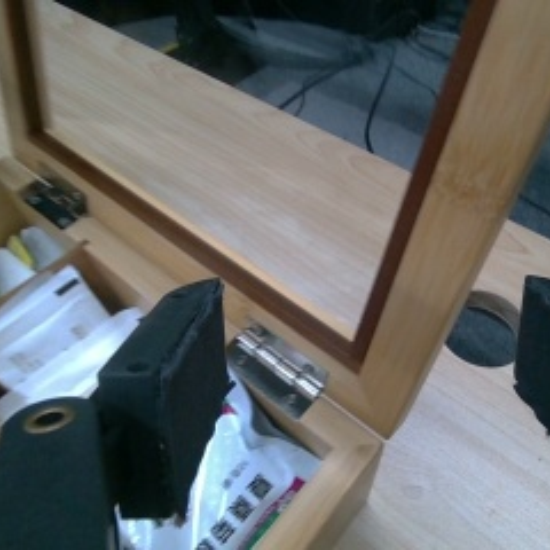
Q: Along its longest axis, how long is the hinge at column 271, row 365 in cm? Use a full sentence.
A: At full length, the hinge at column 271, row 365 measures close to 3.8 cm.
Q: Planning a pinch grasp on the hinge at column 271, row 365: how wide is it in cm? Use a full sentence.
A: The span of the hinge at column 271, row 365 from edge to edge is 1.8 cm.
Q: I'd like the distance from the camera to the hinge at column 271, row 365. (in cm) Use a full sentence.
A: The distance between the lens and the hinge at column 271, row 365 is 18.0 cm.
